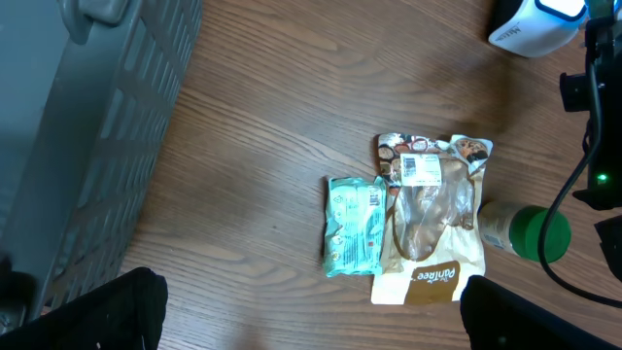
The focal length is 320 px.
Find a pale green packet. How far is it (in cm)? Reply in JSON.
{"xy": [357, 195], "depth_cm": 38.2}
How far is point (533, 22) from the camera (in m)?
0.38
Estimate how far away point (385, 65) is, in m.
0.41
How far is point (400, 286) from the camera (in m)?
0.40
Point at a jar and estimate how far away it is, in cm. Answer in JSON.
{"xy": [510, 222], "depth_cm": 38.7}
